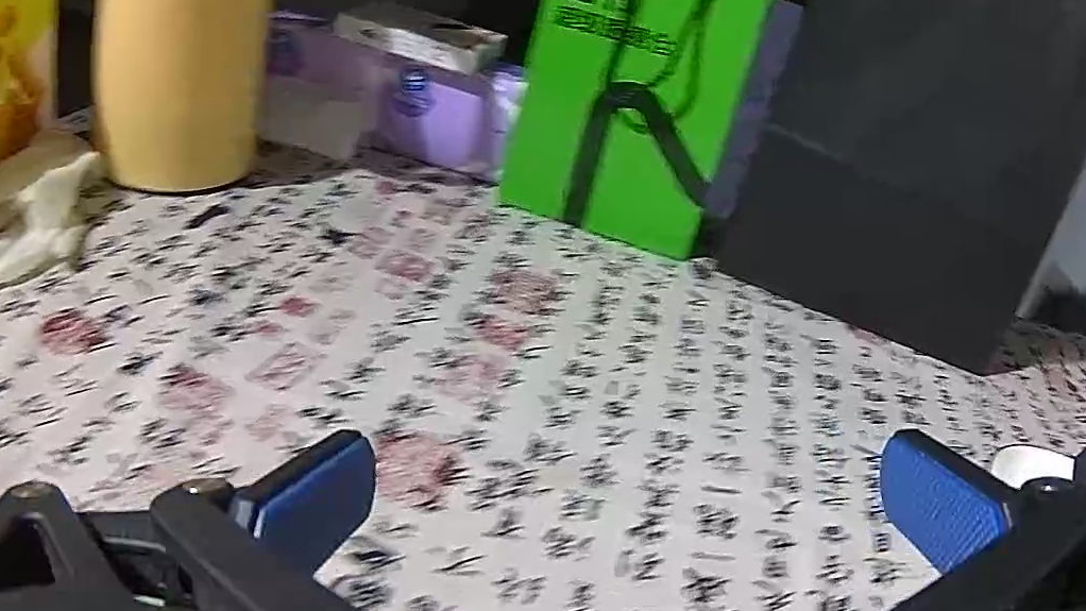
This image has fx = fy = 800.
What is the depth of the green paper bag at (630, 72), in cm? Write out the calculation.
Real size ≈ 17.5 cm
Opposite edges: (532, 42), (736, 106)
Apparent size = √((736 - 532)² + (106 - 42)²) = 214 px
Depth = focal length × real size / apparent size = 800 × 17.5 / 214 = 65.4 cm
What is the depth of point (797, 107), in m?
0.621
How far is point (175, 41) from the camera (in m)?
0.486
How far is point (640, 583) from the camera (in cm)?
34.7
